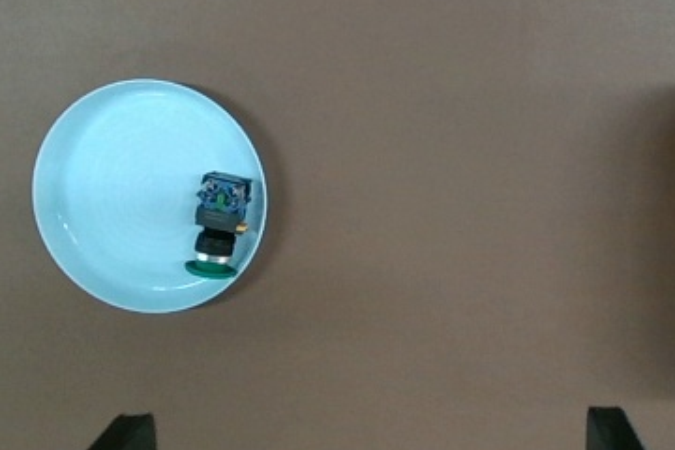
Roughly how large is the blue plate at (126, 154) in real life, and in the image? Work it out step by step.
Physical size: about 18.5 cm
Edges: (32, 195), (267, 195)
Size in the image = 267 - 32 = 235 px
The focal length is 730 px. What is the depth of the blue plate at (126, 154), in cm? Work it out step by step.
Depth = focal length * physical size / size in the image = 730 * 18.5 / 235 = 57.5 cm
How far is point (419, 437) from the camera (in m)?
0.598
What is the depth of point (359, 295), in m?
0.587
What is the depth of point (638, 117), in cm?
56.5
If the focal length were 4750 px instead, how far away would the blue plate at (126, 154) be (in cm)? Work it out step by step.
Depth = focal length * physical size / size in the image = 4750 * 18.5 / 235 = 373.9 cm
